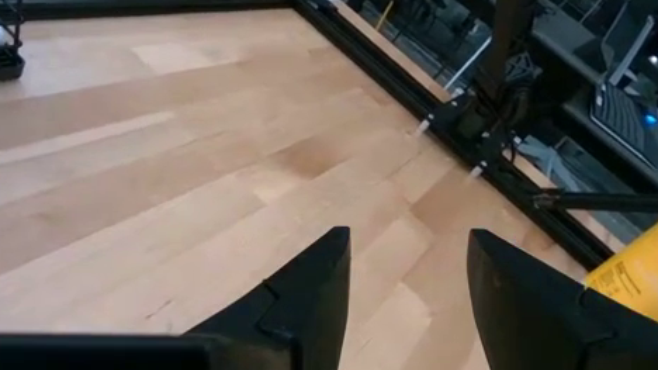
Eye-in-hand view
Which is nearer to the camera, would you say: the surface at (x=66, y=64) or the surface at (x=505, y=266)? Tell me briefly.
That's the surface at (x=505, y=266).

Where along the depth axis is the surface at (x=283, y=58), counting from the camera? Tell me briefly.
Approximately 642 millimetres.

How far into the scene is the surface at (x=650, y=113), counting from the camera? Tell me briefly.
I'd estimate 1271 millimetres.

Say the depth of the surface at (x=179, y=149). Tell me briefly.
434 millimetres or so.

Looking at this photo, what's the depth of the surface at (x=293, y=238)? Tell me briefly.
I'd say 426 millimetres.

